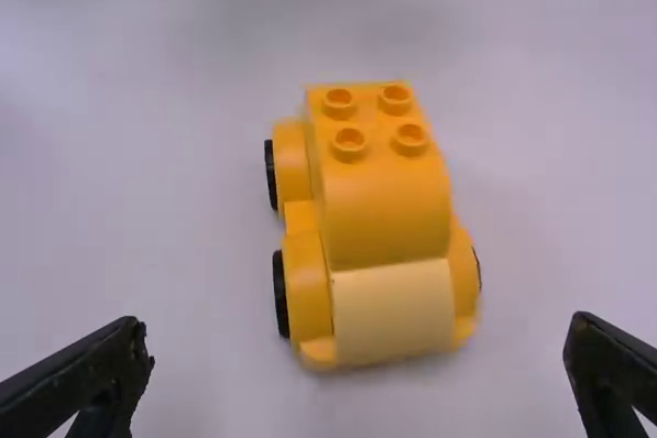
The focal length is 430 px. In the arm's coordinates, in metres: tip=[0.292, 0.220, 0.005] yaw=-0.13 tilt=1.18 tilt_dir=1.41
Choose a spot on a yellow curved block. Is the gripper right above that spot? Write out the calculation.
Yellow curved block: pixel (382, 266)
Where the gripper would land: (344, 397)
Error right in the image ~ 0.007 m
Error up in the image ~ 0.023 m
Image right, in the arm's axes = (cos(yaw), sin(yaw)) = (cos(-0.13), sin(-0.13)) = (0.992, -0.130)
Image up, in the arm's axes = (-sin(yaw), cos(yaw)) = (0.130, 0.992)
Move = error right * image right + error up * image up = 0.007 * (0.992, -0.130) + 0.023 * (0.130, 0.992) = (0.010, 0.022) m
Goal = tip + move = (0.292, 0.220) + (0.010, 0.022) = (0.302, 0.242) m
Distance to move = sqrt(0.010**2 + 0.022**2) = 0.024 m
Lined up (within 0.02 m)? 0.024 >= 0.02, so no
